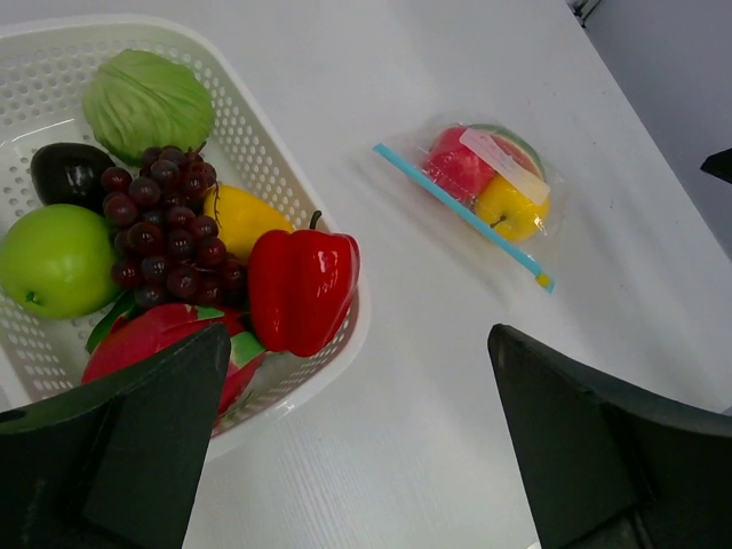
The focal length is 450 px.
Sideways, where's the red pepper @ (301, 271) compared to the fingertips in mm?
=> Left 42 millimetres.
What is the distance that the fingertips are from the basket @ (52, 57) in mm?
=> 389 millimetres.
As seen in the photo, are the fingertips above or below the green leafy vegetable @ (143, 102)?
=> Below.
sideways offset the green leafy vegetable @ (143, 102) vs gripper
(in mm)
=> Left 178 millimetres.
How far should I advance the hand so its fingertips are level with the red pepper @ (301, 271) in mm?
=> 110 millimetres.
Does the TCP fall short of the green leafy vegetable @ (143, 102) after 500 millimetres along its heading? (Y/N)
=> N.
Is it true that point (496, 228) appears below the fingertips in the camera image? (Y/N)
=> N.
